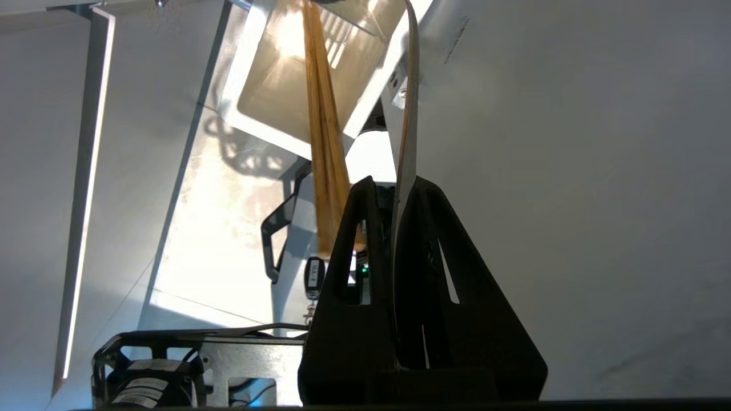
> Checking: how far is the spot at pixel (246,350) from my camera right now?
Close to 17 in.
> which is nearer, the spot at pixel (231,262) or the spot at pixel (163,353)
It looks like the spot at pixel (163,353) is nearer.
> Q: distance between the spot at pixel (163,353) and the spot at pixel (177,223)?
Around 27 in, point to point.
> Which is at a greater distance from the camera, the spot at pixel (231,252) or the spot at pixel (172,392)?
My answer is the spot at pixel (231,252).
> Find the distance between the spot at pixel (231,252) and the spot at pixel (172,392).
~28 in
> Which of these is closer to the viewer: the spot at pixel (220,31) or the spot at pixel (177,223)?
Looks like the spot at pixel (220,31).
